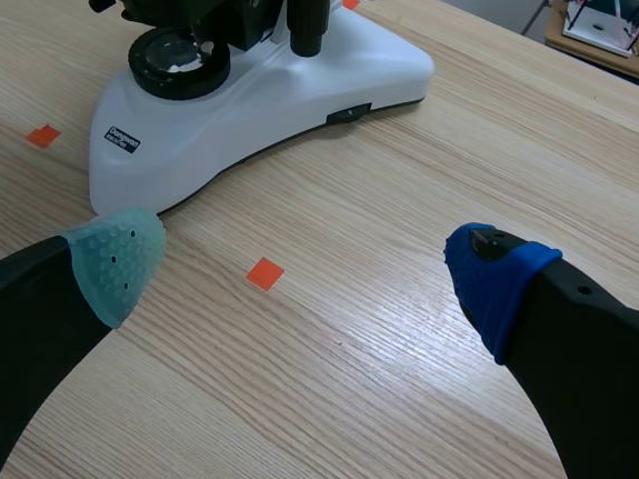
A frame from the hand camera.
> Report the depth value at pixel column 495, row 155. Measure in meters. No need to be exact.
~0.38 m.
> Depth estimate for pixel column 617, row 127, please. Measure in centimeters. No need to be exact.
~41 cm.
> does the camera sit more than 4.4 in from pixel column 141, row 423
Yes.
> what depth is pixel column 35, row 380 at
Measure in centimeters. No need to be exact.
~9 cm.
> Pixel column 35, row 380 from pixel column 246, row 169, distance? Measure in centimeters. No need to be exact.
~27 cm.
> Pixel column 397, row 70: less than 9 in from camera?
No.
